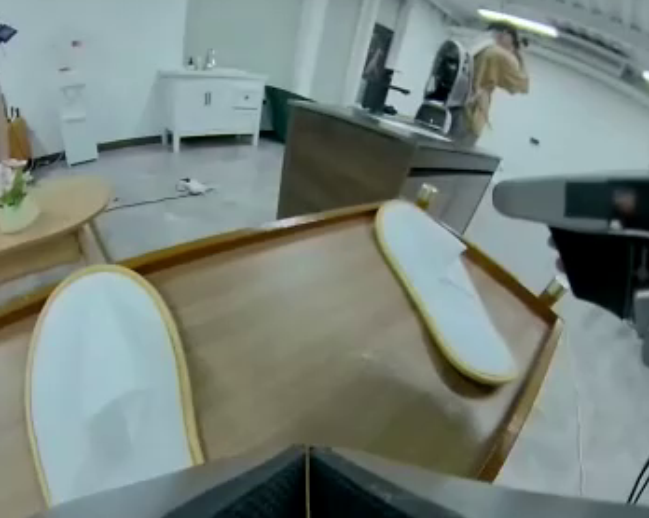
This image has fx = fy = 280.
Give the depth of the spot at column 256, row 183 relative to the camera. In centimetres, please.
Approx. 228.2 centimetres

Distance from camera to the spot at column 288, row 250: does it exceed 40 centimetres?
Nope

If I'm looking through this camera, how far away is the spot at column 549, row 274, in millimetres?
Approx. 2137 millimetres

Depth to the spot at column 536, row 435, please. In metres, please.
Approx. 0.960 metres

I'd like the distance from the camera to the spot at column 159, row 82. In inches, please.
Approx. 97.4 inches

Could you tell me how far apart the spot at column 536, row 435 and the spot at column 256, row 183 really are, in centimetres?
Approx. 244.5 centimetres

